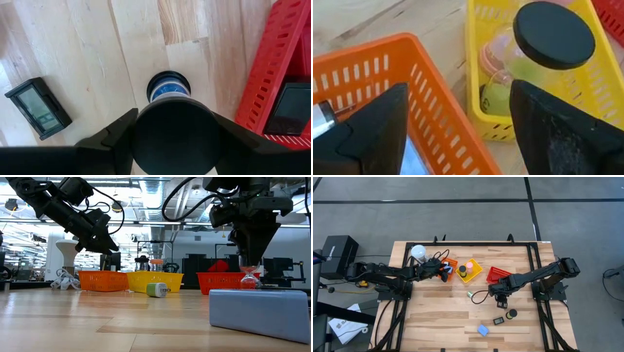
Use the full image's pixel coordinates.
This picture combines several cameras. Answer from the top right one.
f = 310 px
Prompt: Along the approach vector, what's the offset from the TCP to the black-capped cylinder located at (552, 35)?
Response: 2.5 in

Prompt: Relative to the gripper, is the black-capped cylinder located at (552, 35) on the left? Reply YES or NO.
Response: NO

